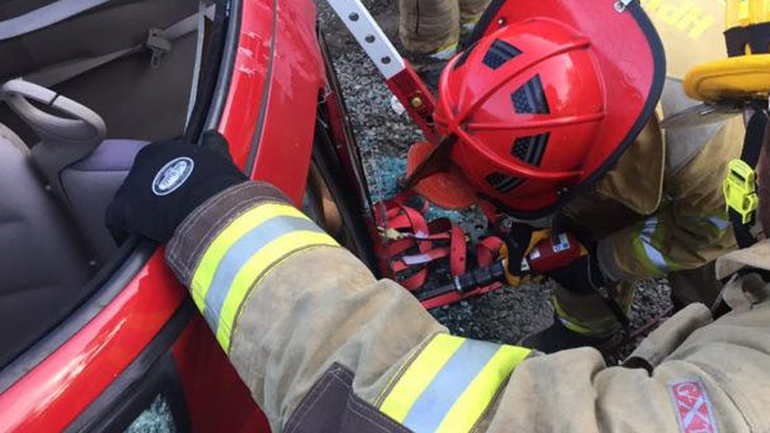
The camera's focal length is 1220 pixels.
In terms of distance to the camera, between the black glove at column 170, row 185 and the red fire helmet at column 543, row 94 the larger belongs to the red fire helmet.
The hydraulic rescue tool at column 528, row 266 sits 6.5ft from the camera.
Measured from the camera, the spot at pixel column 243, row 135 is 4.3ft away.
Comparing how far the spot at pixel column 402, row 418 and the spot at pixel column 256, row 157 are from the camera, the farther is the spot at pixel column 256, row 157.
